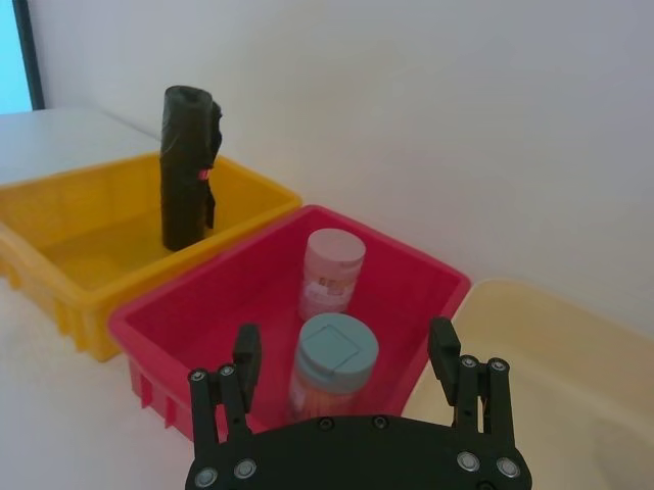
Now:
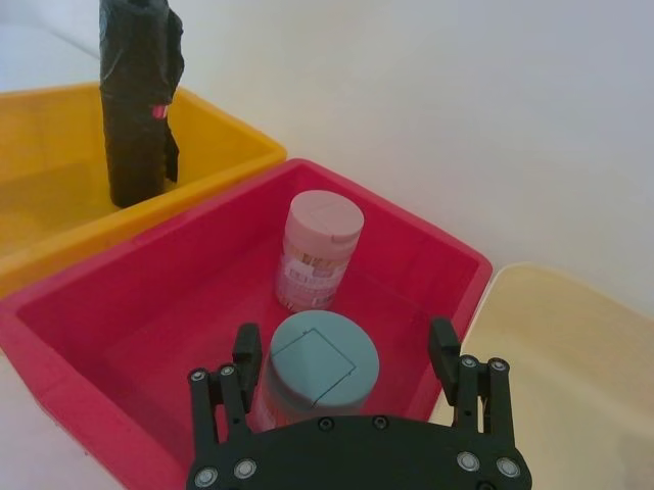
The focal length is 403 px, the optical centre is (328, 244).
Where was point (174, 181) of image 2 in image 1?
[211, 227]
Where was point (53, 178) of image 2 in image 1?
[118, 230]
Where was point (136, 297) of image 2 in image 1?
[194, 314]
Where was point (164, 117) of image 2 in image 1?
[206, 179]
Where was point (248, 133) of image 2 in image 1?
[271, 186]
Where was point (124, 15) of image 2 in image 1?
[181, 109]
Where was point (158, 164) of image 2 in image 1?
[202, 215]
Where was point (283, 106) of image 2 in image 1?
[297, 162]
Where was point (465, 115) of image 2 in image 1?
[445, 162]
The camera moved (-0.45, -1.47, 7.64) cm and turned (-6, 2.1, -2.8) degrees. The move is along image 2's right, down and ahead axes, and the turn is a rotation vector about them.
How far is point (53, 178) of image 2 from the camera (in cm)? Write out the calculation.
Match in image 1: (118, 230)
Lens distortion: small
With the camera's turn undone = (118, 230) rotated by (6, -2.1, 2.8) degrees = (98, 176)
Disparity in x = 98 - 53 = 45 px
Pixels from centre = 98 - 328 = -230 px
Depth = (focal length * move right - pixels from centre * move ahead) / disparity = (403 * (-0.45) - (-230) * 7.64) / 45 = (-181.35 - (-1757.2)) / 45 = 1575.85 / 45 = 35.0 cm
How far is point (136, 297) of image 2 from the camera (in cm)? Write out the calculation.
Match in image 1: (194, 314)
Lens distortion: small
With the camera's turn undone = (194, 314) rotated by (6, -2.1, 2.8) degrees = (177, 265)
Disparity in x = 177 - 136 = 41 px
Pixels from centre = 177 - 328 = -151 px
Depth = (focal length * move right - pixels from centre * move ahead) / disparity = (403 * (-0.45) - (-151) * 7.64) / 41 = (-181.35 - (-1153.64)) / 41 = 972.29 / 41 = 23.7 cm
